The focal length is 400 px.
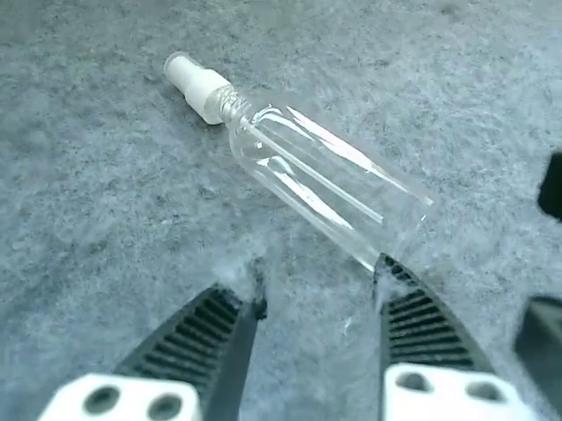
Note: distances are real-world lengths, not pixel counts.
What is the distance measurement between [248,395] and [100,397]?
0.09m

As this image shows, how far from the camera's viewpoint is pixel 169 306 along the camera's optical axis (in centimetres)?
15.6

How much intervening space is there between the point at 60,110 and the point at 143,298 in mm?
108

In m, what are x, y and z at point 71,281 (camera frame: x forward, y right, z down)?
(0.156, -0.082, 0.028)

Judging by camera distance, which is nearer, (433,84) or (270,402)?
(270,402)

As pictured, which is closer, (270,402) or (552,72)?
(270,402)

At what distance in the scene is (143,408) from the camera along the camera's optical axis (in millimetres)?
66

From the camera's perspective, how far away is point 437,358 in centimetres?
8.8

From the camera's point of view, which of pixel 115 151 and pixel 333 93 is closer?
pixel 115 151

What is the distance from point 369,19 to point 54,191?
0.741ft

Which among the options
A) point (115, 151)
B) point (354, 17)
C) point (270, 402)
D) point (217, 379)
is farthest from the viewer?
point (354, 17)

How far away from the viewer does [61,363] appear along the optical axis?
0.14m

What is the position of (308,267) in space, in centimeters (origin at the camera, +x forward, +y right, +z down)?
(17.4, 1.2, 2.5)

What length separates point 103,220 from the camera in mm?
171

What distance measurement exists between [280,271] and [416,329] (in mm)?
81

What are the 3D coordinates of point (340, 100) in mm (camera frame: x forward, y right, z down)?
(230, 35, -64)

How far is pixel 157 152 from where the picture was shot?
0.19m

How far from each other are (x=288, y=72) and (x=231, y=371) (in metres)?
0.19

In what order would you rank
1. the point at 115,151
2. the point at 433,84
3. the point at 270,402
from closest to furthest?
the point at 270,402 < the point at 115,151 < the point at 433,84

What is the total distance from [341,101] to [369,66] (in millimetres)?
40

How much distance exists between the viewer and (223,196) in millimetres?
186

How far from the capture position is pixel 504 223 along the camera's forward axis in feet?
0.66

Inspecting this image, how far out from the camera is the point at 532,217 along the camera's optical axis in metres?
0.21
